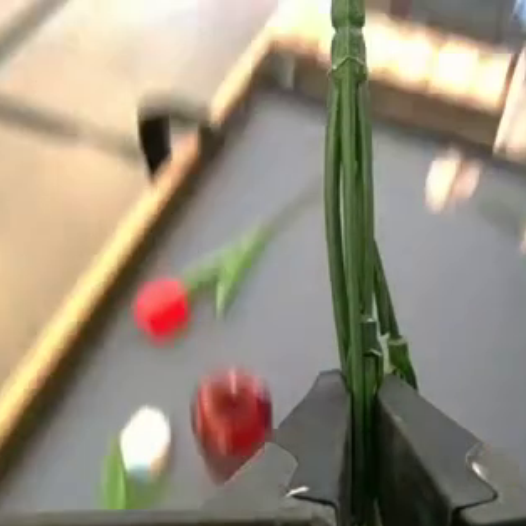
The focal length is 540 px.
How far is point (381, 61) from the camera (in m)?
0.676
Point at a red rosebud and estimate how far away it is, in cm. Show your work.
Position in the image: (161, 302)
Edge pixels: (141, 328), (183, 286)
Size in the image = sqrt((183 - 141)**2 + (328 - 286)**2) = 59 px
Actual size ~ 5.2 cm
Distance = focal length * actual size / size in the image = 540 * 5.2 / 59 = 47.6 cm
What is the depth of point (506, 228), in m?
0.569
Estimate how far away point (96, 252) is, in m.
1.530
